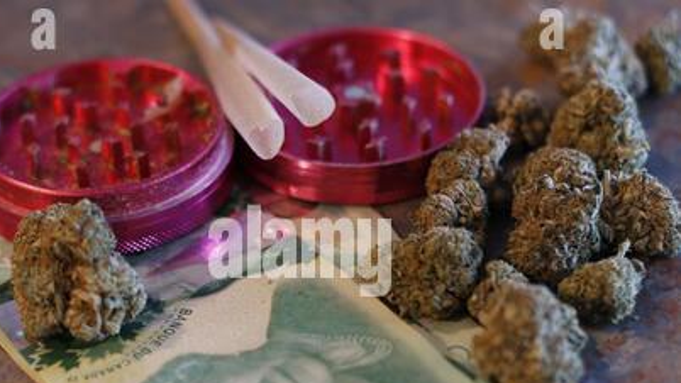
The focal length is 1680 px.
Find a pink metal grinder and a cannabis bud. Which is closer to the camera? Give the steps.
Pink metal grinder: pixel (104, 148), depth ≈ 35.8 cm
Cannabis bud: pixel (71, 275), depth ≈ 31.7 cm
Comparison: 31.7 < 35.8
Answer: cannabis bud
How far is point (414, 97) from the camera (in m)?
0.382
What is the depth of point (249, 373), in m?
0.315
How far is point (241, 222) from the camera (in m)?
0.355
